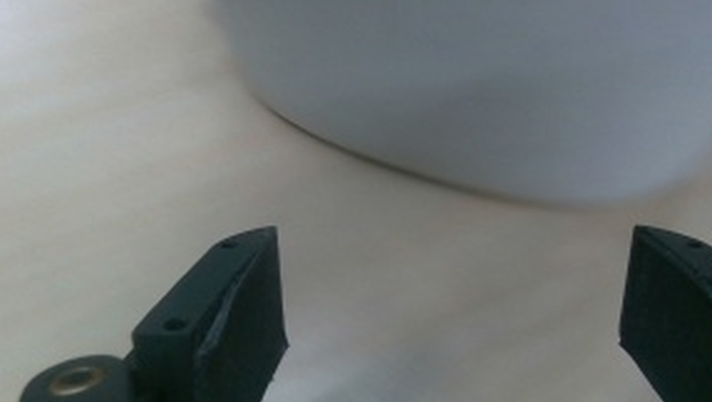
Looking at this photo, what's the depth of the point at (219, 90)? About 0.212 meters
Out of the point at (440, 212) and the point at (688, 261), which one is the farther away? The point at (440, 212)
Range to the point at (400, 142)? About 0.179 meters
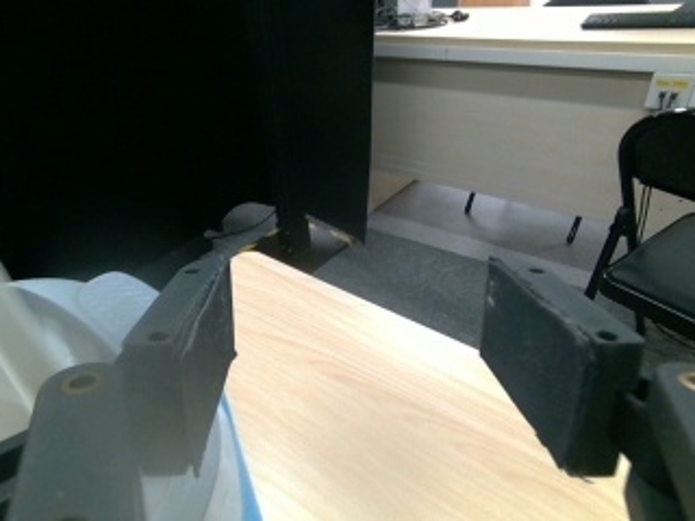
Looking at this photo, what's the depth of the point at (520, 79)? About 1.425 meters
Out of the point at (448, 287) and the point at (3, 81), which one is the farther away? The point at (448, 287)
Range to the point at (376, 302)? About 1.626 meters
